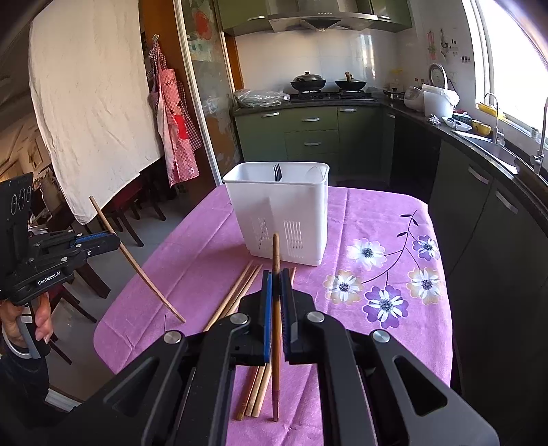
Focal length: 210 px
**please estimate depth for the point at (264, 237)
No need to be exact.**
Around 337 mm.

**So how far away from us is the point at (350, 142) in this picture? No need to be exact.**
Around 1653 mm.

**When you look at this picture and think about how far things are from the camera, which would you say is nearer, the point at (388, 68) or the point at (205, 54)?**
The point at (205, 54).

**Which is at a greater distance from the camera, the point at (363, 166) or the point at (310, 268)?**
The point at (363, 166).

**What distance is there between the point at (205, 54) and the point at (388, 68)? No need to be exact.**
Around 1826 mm.

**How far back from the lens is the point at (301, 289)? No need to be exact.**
Around 313 mm.

